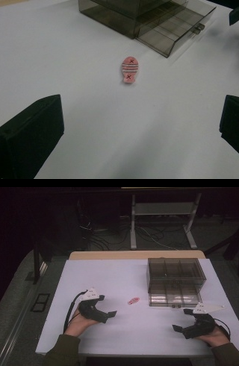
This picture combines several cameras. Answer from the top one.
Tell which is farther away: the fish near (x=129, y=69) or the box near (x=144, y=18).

the box

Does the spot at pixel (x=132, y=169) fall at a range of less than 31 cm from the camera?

yes

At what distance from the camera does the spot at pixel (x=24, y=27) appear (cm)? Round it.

27 cm

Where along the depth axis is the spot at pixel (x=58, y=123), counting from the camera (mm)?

84 mm

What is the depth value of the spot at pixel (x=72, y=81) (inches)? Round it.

8 in

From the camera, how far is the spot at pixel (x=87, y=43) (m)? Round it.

0.26 m

